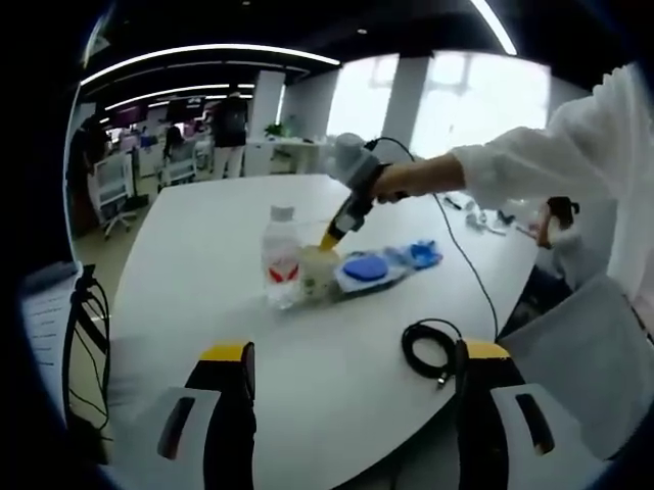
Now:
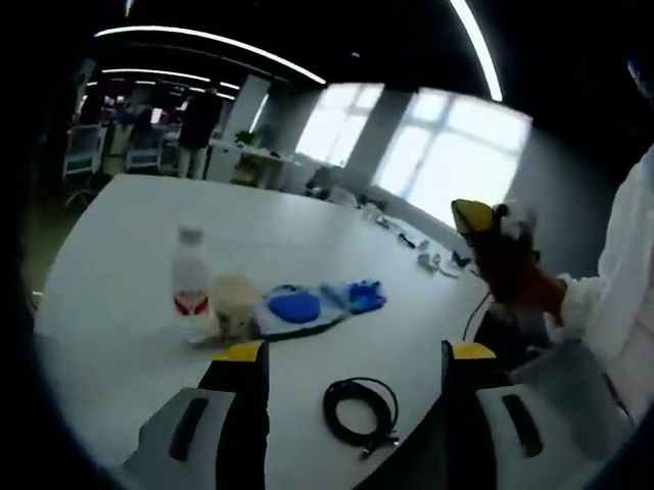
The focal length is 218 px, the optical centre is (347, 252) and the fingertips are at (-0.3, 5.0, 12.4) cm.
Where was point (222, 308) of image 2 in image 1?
[310, 273]
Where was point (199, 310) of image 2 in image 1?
[292, 276]
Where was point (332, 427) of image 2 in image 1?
[411, 362]
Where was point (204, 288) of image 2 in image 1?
[296, 255]
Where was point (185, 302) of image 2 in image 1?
[280, 271]
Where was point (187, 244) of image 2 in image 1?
[279, 220]
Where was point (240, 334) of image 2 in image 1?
[323, 296]
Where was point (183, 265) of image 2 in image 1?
[275, 240]
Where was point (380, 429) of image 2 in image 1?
[450, 362]
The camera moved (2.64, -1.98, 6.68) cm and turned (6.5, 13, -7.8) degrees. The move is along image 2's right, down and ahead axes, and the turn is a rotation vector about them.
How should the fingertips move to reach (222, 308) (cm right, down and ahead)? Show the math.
Same point in image 1: (310, 273)
Lens distortion: too large to triangulate
Depth by eye ~ 25.2 cm
Right of the camera ~ -17.0 cm
Down from the camera ~ 7.6 cm
Offset = (right, down, depth) - fingertips = (-17.0, 7.6, 25.2) - (-0.3, 5.0, 12.4) = (-16.7, 2.6, 12.8) cm
Between the fingers? no
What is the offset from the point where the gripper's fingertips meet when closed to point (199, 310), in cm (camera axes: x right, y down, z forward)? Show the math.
Same point in image 1: (292, 276)
Lens distortion: too large to triangulate
Depth by eye ~ 22.1 cm
Right of the camera ~ -18.7 cm
Down from the camera ~ 7.4 cm
Offset = (right, down, depth) - fingertips = (-18.7, 7.4, 22.1) - (-0.3, 5.0, 12.4) = (-18.4, 2.4, 9.7) cm
Between the fingers? no
